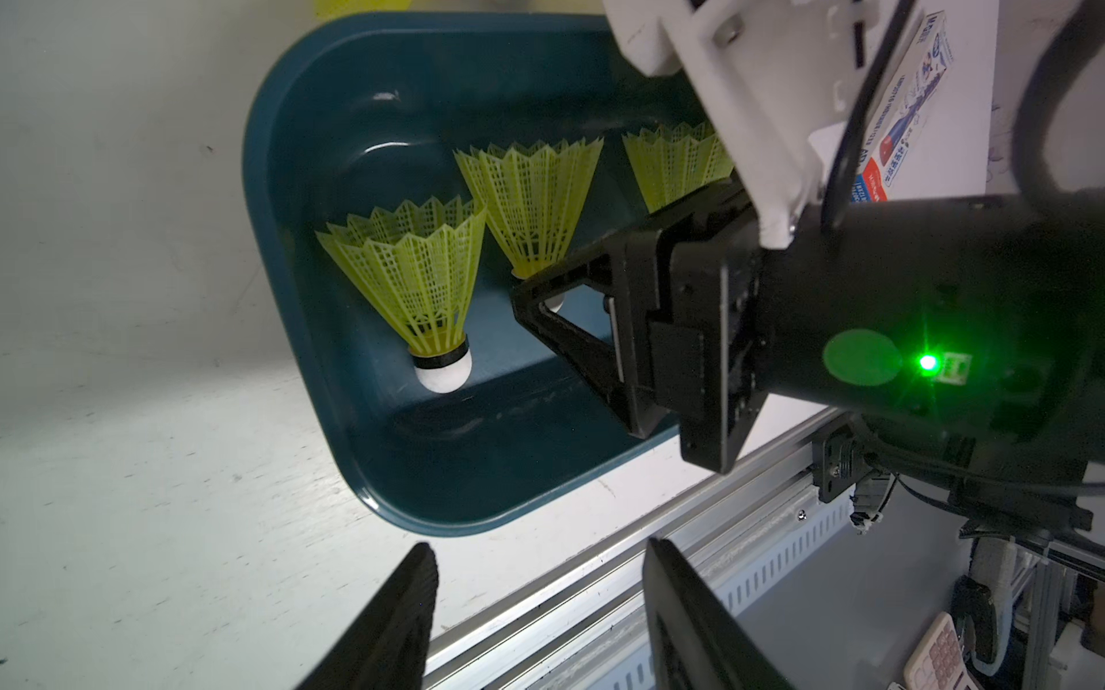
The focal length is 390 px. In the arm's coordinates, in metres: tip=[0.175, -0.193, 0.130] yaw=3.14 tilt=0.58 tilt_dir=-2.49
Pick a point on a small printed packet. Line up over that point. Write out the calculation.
Small printed packet: pixel (896, 119)
Going straight down, the gripper lands at: (444, 421)
Gap right in the image ≈ 0.389 m
Gap up in the image ≈ 0.195 m
Image right, in the arm's axes = (cos(yaw), sin(yaw)) = (cos(3.14), sin(3.14)) = (-1.000, 0.002)
Image up, in the arm's axes = (-sin(yaw), cos(yaw)) = (-0.002, -1.000)
Move = gap right × image right + gap up × image up = 0.389 × (-1.000, 0.002) + 0.195 × (-0.002, -1.000) = (-0.389, -0.194) m
Target = tip + move = (0.175, -0.193) + (-0.389, -0.194) = (-0.214, -0.387) m
Distance to move = √((-0.389)² + (-0.194)²) = 0.435 m
Lined up already (within 0.02 m)? 0.435 ≥ 0.02, so no
